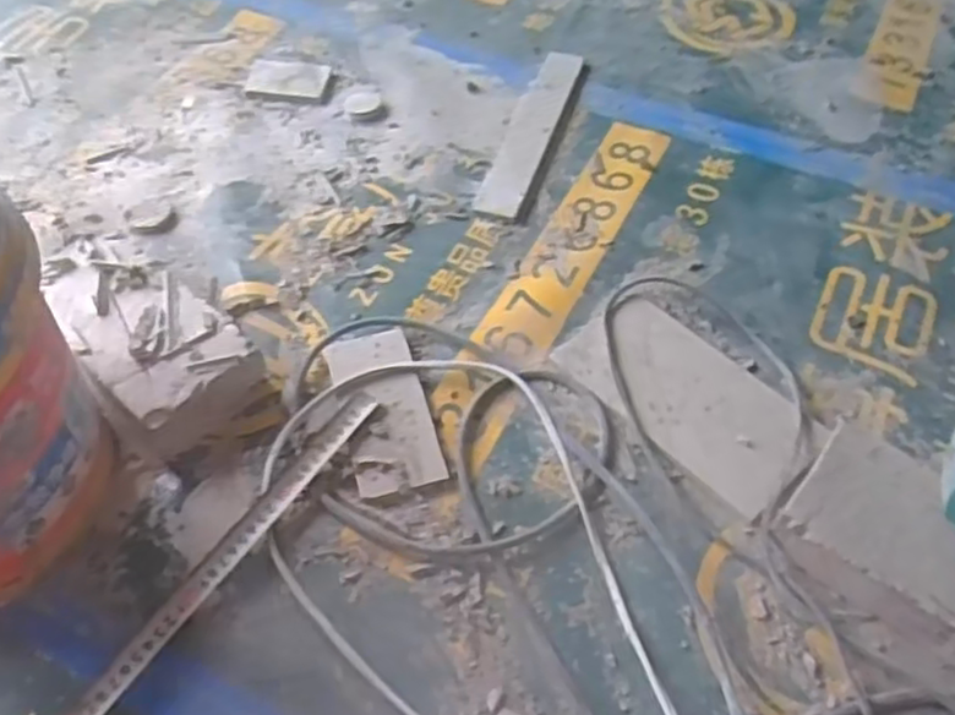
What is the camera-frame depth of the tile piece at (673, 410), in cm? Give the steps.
Opposite edges: (581, 328), (776, 487)
True span across the view ≈ 20.4 cm
Span in the image = √((776 − 581)² + (487 − 328)²) = 252 px
Focal length ≈ 850 px
Depth = focal length × true span ÷ span in the image = 850 × 20.4 ÷ 252 = 68.8 cm
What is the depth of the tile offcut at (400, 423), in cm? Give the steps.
Opposite edges: (361, 335), (400, 490)
True span across the view ≈ 12.7 cm
Span in the image = √((400 − 361)² + (490 − 335)²) = 160 px
Depth = focal length × true span ÷ span in the image = 850 × 12.7 ÷ 160 = 67.5 cm
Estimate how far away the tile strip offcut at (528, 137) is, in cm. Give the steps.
Opposite edges: (568, 53), (494, 218)
True span across the view ≈ 18.9 cm
Span in the image = √((568 − 494)² + (218 − 53)²) = 181 px
Depth = focal length × true span ÷ span in the image = 850 × 18.9 ÷ 181 = 88.8 cm
